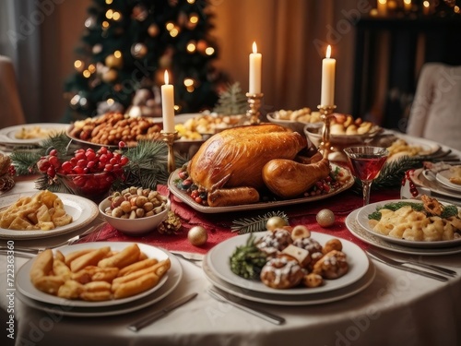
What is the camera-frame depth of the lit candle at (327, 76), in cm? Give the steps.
Edges: (329, 45), (326, 107)
Physical span across the line of sight ~ 23.4 cm
Apparent span = sqrt((329 - 326)**2 + (107 - 45)**2) = 62 px
Focal length ~ 580 px
Distance = focal length * physical span / apparent span = 580 * 23.4 / 62 = 218.9 cm
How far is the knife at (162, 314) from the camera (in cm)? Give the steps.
Edges: (130, 330), (197, 292)
Physical span across the line of sight ~ 16.3 cm
Apparent span = sqrt((197 - 130)**2 + (330 - 292)**2) = 77 px
Distance = focal length * physical span / apparent span = 580 * 16.3 / 77 = 122.8 cm
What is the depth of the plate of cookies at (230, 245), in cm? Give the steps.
Edges: (209, 266), (369, 261)
Physical span across the line of sight ~ 36.5 cm
Apparent span = sqrt((369 - 209)**2 + (266 - 261)**2) = 160 px
Distance = focal length * physical span / apparent span = 580 * 36.5 / 160 = 132.3 cm
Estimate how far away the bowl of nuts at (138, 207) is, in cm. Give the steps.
Edges: (99, 204), (167, 216)
Physical span across the line of sight ~ 19.8 cm
Apparent span = sqrt((167 - 99)**2 + (216 - 204)**2) = 69 px
Distance = focal length * physical span / apparent span = 580 * 19.8 / 69 = 166.4 cm
